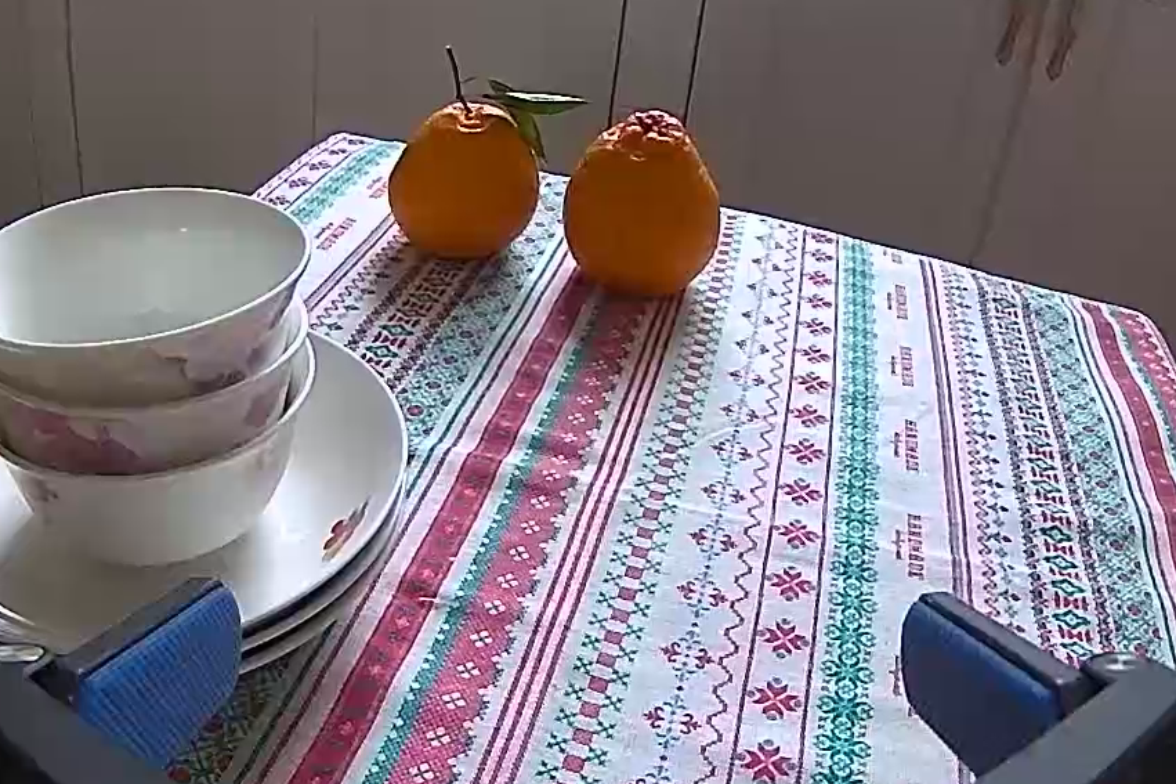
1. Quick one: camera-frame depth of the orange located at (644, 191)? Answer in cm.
49.7
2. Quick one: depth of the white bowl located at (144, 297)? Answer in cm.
31.4
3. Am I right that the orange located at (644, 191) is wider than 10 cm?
no
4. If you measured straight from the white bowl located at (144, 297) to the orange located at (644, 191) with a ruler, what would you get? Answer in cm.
25.9
